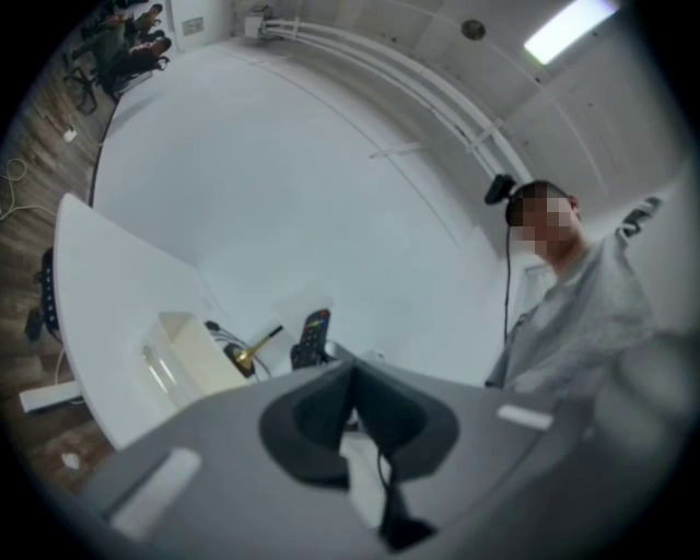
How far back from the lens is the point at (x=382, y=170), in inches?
40.0in.

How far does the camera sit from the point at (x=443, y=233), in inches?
42.2in.

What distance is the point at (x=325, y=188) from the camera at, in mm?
851mm.

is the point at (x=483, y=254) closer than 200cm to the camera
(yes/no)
Yes.

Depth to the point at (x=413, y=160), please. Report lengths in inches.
47.7in.

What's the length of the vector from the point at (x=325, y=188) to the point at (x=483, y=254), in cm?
137.2cm.

